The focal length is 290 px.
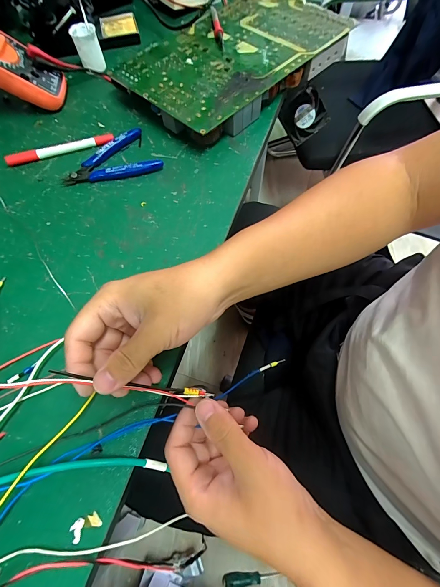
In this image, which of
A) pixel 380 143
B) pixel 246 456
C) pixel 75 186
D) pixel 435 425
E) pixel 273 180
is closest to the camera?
pixel 246 456

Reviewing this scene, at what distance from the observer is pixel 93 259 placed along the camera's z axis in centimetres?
31.5

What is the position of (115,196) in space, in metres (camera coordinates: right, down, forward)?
(-0.129, -0.119, 0.352)

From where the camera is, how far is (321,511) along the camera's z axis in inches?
8.41

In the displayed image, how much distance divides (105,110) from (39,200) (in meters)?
0.179

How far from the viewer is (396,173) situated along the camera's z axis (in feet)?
0.879

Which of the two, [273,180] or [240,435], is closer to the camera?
[240,435]

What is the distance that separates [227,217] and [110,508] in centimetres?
29.5

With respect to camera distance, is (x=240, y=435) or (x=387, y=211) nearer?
(x=240, y=435)

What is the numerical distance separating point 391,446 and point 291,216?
25.1cm

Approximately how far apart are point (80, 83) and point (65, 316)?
393mm

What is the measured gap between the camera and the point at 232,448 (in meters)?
0.202

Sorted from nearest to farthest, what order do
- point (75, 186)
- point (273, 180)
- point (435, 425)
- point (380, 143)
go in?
point (435, 425), point (75, 186), point (380, 143), point (273, 180)

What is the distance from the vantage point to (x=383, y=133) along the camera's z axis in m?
0.827

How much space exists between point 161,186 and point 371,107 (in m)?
0.647

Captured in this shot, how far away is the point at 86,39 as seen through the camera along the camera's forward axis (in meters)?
0.424

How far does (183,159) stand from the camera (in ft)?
1.239

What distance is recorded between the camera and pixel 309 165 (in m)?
0.861

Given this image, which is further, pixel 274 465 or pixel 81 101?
pixel 81 101

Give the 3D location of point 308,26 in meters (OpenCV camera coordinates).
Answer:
(0.137, -0.413, 0.443)

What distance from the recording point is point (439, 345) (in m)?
0.259

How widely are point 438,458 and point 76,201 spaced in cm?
44.9

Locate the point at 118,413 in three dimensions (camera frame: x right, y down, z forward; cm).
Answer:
(-8.7, 10.4, 24.7)
